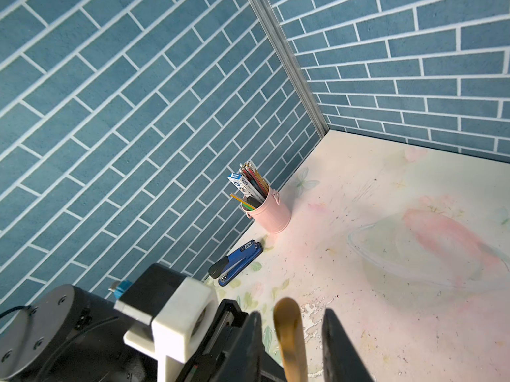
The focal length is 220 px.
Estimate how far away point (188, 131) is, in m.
0.58
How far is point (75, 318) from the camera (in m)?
0.15
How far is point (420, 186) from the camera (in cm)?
50.0
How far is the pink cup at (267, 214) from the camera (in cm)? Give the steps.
Real size ≈ 8.5 cm
Edge pixels: (257, 221), (283, 203)
Size in pixels = sqrt((283 - 257)^2 + (221 - 203)^2) = 32 px
Distance from the camera = focal length * real size / size in pixels = 220 * 8.5 / 32 = 58.4 cm
